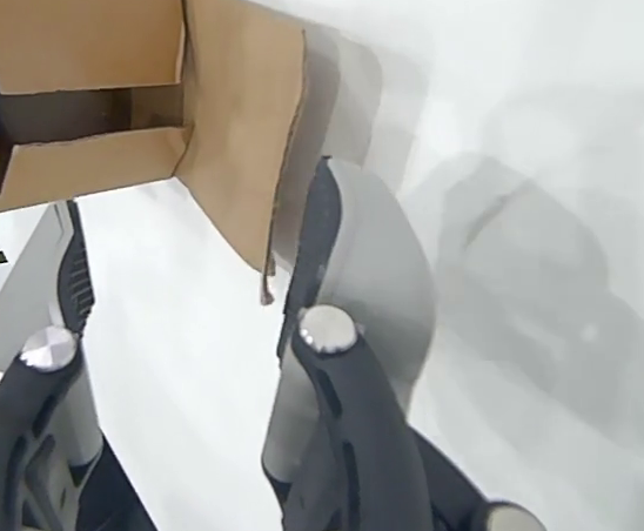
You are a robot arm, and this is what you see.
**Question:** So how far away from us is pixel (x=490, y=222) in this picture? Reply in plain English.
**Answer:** Pixel (x=490, y=222) has a depth from the camera of 12 centimetres.

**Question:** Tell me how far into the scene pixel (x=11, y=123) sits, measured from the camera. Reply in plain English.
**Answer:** Pixel (x=11, y=123) appears at a camera distance of 19 centimetres.

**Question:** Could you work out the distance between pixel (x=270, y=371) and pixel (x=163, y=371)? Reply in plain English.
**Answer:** The real-world distance between pixel (x=270, y=371) and pixel (x=163, y=371) is approximately 11 centimetres.

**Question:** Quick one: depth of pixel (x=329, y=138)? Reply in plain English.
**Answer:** From the lens, pixel (x=329, y=138) is about 15 centimetres away.

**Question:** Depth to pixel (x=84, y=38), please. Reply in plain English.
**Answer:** The image puts pixel (x=84, y=38) at a depth of 17 centimetres.

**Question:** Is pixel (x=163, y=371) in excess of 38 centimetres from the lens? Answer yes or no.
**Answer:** No

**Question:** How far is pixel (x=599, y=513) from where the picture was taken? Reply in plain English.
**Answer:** Pixel (x=599, y=513) appears at a camera distance of 12 centimetres.

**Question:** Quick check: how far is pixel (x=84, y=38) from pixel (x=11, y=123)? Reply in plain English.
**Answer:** A straight line from pixel (x=84, y=38) to pixel (x=11, y=123) would be 4 centimetres long.

